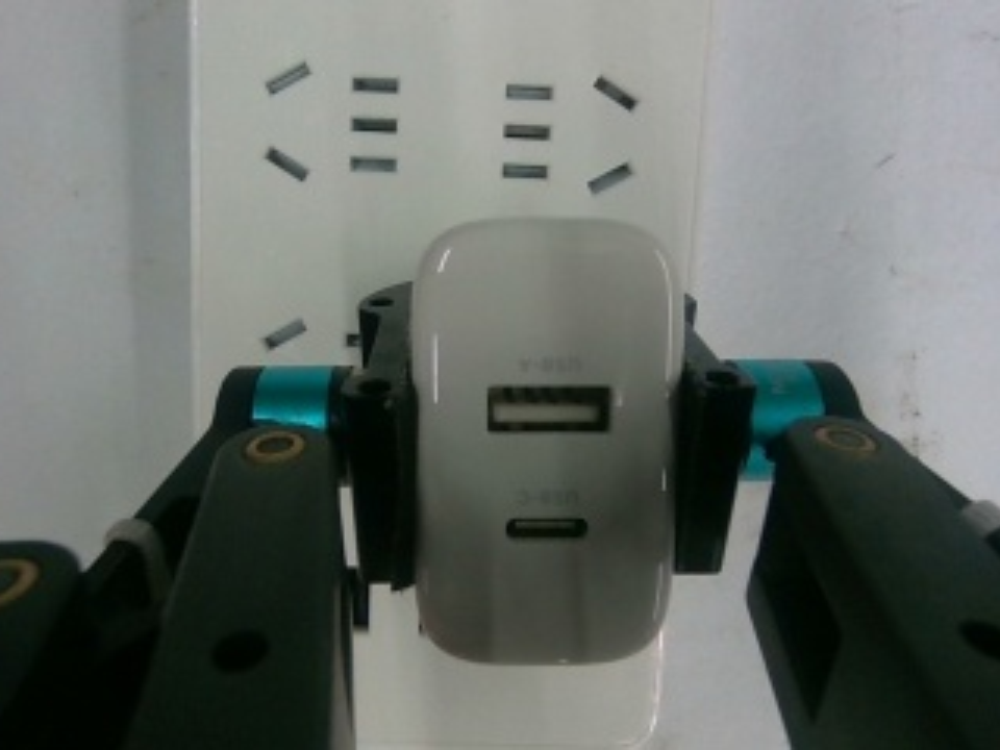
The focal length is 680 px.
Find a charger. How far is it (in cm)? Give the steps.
Pixel: (545, 423)
Endpoints: (548, 220), (548, 660)
Span in the image = 660 − 220 = 440 px
Real span ≈ 5.9 cm
Distance from the camera = focal length × real span / span in the image = 680 × 5.9 / 440 = 9.1 cm
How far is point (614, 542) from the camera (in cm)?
9.0
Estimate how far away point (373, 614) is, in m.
0.119
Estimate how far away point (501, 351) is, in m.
0.088
